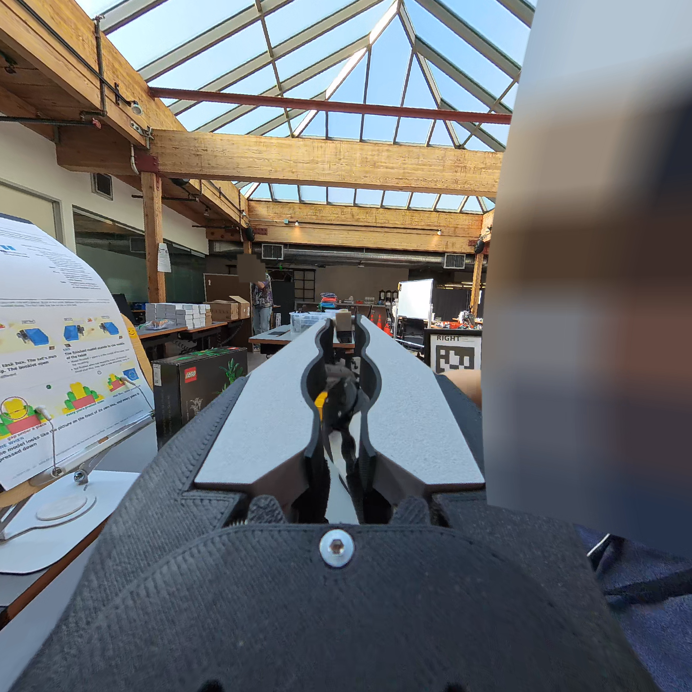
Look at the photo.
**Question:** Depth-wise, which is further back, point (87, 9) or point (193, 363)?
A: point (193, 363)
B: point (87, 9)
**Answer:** B

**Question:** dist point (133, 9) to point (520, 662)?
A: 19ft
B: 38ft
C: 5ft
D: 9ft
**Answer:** A

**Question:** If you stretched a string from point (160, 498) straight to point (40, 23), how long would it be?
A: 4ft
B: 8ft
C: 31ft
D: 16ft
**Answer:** D

